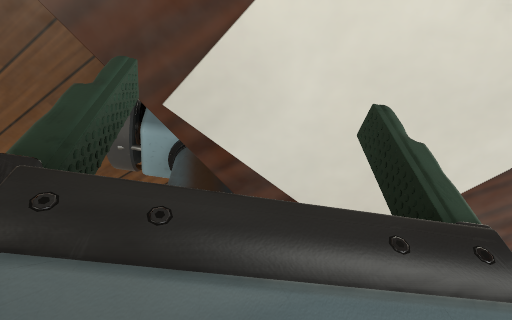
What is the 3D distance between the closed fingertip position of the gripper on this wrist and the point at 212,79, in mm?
115

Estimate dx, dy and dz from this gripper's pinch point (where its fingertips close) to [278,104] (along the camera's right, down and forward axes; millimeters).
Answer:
(19, -19, 118)

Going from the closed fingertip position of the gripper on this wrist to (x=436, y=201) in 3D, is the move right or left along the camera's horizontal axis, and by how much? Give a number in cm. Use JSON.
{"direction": "right", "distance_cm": 5.9}

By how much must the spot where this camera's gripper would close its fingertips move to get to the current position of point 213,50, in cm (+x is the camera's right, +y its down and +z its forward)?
(-3.3, -5.5, 8.7)

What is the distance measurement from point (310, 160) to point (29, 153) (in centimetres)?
25.5

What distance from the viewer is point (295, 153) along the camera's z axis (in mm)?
303

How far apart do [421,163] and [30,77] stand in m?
1.29

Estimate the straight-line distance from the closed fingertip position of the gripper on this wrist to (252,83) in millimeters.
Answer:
110

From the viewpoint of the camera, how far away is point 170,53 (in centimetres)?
24.0

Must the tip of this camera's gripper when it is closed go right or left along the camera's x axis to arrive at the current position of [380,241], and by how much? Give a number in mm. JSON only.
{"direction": "right", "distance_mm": 26}

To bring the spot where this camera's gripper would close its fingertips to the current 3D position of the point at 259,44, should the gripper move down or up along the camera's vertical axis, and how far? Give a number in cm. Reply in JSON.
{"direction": "up", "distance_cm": 5.9}

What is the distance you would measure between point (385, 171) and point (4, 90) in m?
1.37

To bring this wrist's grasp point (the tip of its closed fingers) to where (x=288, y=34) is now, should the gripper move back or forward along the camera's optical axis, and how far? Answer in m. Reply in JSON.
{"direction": "forward", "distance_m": 0.080}

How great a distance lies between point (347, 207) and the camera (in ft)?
1.17

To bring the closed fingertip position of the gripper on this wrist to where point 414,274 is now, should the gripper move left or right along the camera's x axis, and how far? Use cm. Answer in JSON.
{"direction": "right", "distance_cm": 3.1}

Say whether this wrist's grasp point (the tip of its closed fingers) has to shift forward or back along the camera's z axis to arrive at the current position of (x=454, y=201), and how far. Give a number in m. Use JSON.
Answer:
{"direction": "back", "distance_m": 0.047}

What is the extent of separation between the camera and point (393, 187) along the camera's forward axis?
123 mm

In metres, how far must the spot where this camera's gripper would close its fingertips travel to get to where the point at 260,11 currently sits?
0.10

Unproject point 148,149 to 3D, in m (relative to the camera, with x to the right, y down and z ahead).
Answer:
(-0.278, -0.027, 0.800)

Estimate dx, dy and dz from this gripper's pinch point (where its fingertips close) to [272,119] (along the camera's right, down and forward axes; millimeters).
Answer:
(14, -7, 128)
